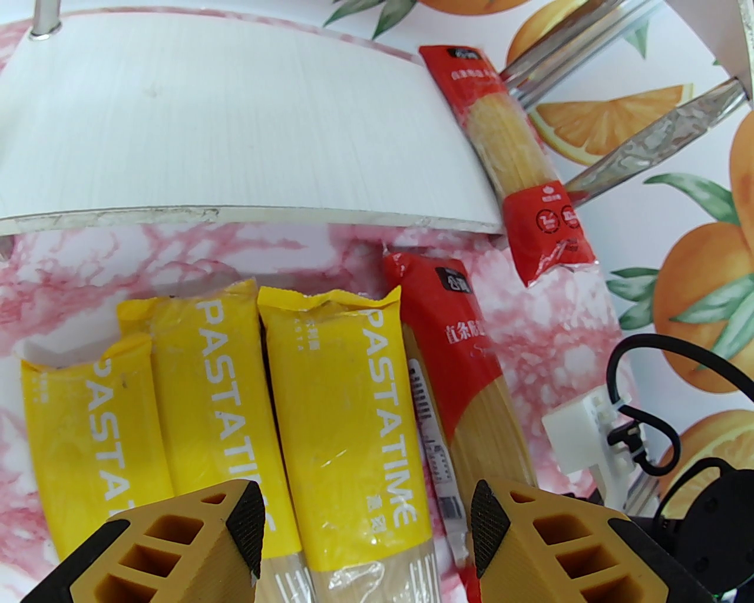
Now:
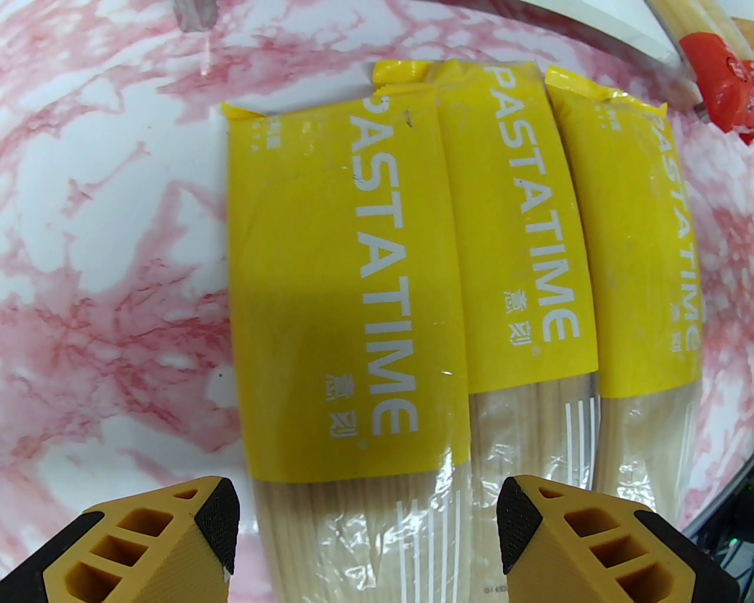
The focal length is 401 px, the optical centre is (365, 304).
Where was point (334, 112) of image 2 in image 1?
[76, 375]
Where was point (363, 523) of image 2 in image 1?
out of view
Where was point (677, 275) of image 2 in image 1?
[377, 470]
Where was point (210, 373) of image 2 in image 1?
[42, 543]
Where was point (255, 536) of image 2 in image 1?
out of view
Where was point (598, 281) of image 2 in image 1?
[292, 486]
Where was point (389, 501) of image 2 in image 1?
out of view
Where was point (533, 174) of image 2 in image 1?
[230, 406]
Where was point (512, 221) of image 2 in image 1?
[210, 450]
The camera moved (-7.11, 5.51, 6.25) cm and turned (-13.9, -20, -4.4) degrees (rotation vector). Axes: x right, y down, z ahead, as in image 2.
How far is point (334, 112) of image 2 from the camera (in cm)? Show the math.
Match in image 1: (76, 375)
Lens distortion: too large to triangulate
Depth ~ 13.6 cm
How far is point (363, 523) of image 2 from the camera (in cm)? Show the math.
Match in image 1: out of view, so can't triangulate
Depth ~ 12.7 cm
